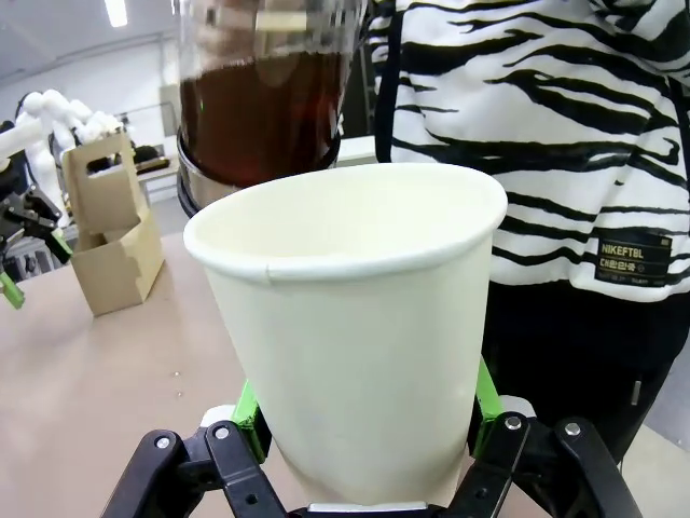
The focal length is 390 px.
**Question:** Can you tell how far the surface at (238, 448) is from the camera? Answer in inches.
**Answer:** ~3.5 in

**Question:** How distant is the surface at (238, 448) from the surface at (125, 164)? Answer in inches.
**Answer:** ~19.3 in

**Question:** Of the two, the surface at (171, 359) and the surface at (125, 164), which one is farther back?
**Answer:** The surface at (125, 164)

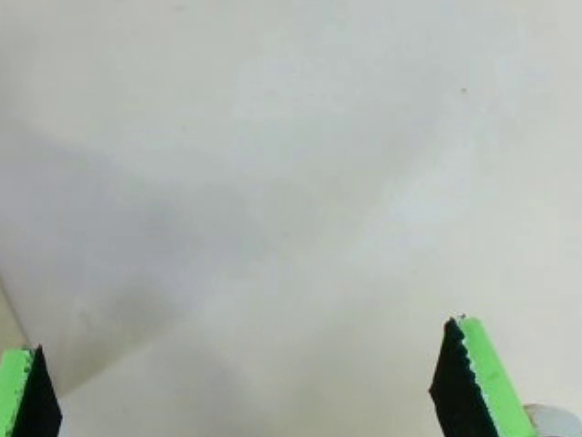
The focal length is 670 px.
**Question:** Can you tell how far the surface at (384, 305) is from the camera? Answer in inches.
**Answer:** ~9.3 in

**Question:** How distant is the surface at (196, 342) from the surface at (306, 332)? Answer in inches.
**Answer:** ~1.6 in

